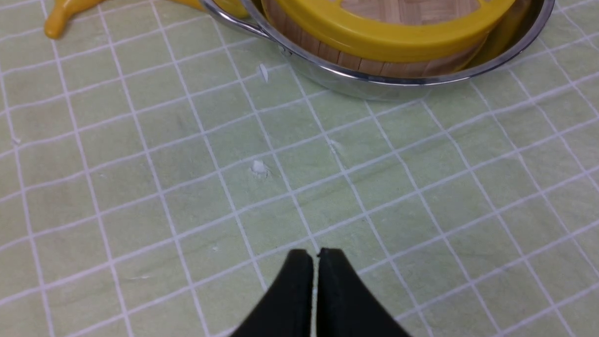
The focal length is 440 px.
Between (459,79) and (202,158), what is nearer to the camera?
(459,79)

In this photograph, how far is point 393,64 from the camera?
330mm

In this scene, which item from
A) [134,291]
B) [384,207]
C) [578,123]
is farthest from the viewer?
[578,123]

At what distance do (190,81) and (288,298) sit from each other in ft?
1.076

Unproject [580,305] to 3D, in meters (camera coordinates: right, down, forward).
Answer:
(0.202, 0.099, 0.318)

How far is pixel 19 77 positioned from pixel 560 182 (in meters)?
0.456

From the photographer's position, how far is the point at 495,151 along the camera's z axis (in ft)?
1.210

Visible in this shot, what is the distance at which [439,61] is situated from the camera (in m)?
0.335

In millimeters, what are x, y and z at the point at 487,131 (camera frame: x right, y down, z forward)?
(159, -31, 376)

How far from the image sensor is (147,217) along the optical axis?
33.3 centimetres

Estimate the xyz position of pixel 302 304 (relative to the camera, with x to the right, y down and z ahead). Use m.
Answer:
(0.001, 0.027, 0.087)

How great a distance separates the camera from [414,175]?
14.02 inches

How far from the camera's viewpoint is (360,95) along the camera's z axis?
13.85 inches

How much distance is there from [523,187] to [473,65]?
10.6 cm

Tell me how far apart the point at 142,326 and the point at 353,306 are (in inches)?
10.12

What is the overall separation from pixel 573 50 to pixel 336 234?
0.966 ft

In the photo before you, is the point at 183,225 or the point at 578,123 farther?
the point at 578,123

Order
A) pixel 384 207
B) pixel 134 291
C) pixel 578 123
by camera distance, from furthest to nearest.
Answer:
pixel 578 123 → pixel 384 207 → pixel 134 291

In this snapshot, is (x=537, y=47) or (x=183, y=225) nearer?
(x=183, y=225)

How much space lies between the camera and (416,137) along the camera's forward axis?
1.218 feet

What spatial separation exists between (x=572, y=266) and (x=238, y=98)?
0.292 metres

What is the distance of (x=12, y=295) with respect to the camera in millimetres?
305

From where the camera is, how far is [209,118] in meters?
0.371
